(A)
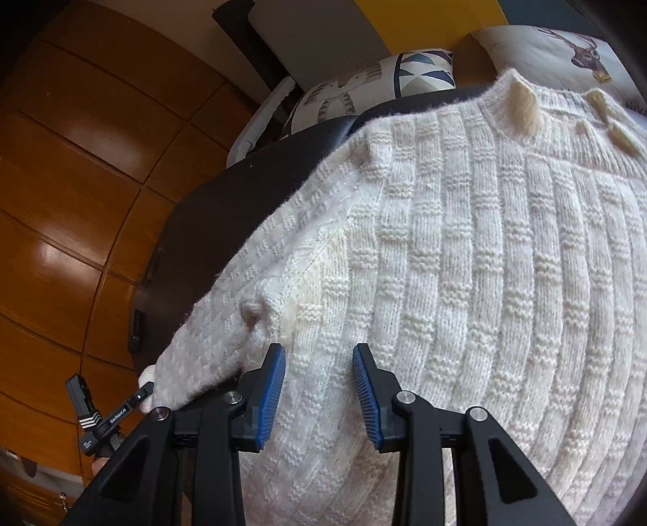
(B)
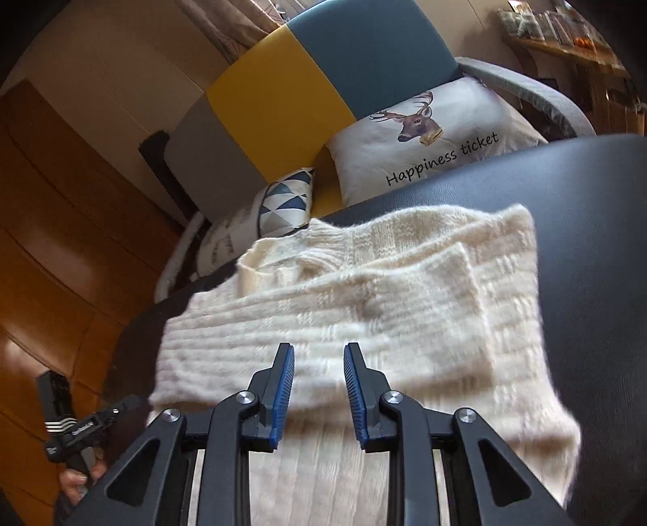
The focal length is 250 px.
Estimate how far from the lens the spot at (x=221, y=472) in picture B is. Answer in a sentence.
The z-distance from the camera to the spot at (x=221, y=472) in picture B is 4.3cm.
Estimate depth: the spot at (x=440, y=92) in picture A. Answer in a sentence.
The spot at (x=440, y=92) in picture A lies at roughly 18.0cm from the camera.
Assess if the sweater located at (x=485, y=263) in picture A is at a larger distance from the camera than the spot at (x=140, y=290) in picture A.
Nope.
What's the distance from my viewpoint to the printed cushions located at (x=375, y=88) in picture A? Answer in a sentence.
From the lens, the printed cushions located at (x=375, y=88) in picture A is about 40.4cm away.
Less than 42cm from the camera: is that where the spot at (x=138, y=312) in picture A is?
Nope.
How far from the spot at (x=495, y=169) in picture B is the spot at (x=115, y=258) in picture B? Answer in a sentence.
The straight-line distance between the spot at (x=115, y=258) in picture B and the spot at (x=495, y=169) in picture B is 150.9cm.
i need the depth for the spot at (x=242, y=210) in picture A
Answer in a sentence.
Judging by eye, the spot at (x=242, y=210) in picture A is 33.4cm from the camera.
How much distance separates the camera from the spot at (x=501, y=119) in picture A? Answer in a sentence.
The spot at (x=501, y=119) in picture A sits 10.8cm from the camera.
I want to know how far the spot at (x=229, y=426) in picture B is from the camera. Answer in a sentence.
The spot at (x=229, y=426) in picture B sits 6.2cm from the camera.
